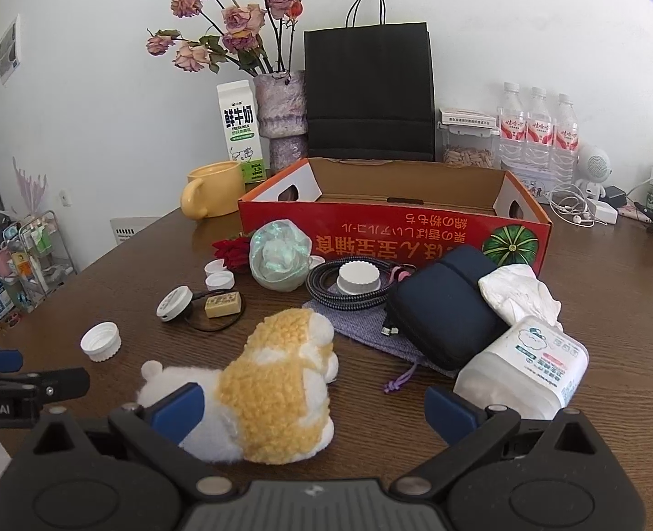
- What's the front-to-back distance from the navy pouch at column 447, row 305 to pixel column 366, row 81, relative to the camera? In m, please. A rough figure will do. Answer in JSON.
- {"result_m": 0.37}
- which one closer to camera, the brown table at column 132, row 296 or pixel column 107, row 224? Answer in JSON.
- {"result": "brown table at column 132, row 296"}
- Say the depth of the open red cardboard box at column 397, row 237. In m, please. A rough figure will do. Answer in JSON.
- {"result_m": 0.33}
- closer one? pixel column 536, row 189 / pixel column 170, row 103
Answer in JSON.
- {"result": "pixel column 536, row 189"}
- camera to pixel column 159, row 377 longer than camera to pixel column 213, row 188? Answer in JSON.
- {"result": false}
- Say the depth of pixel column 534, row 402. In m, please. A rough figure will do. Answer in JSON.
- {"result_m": 0.14}
